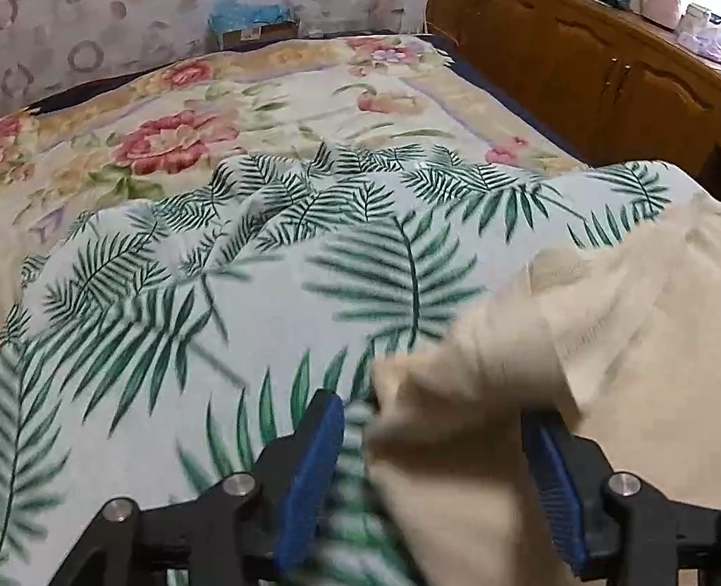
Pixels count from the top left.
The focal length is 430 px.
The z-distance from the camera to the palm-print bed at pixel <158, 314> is 17.6 cm.
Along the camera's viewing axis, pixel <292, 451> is 9.5 cm out.
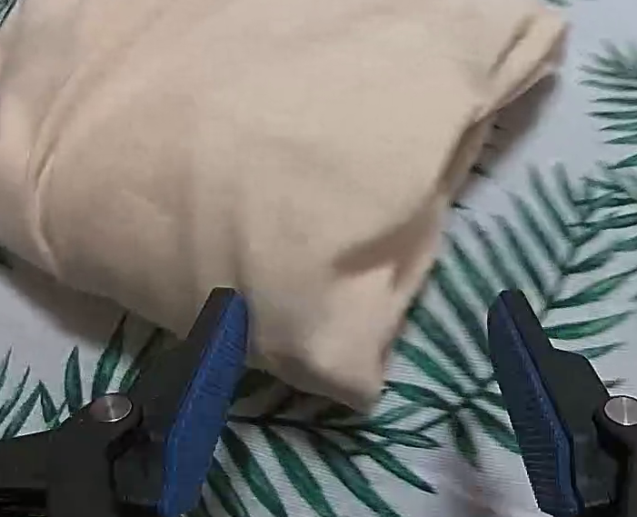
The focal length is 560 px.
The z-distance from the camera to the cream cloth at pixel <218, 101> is 15.0 cm.
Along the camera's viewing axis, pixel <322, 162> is 13.9 cm out.
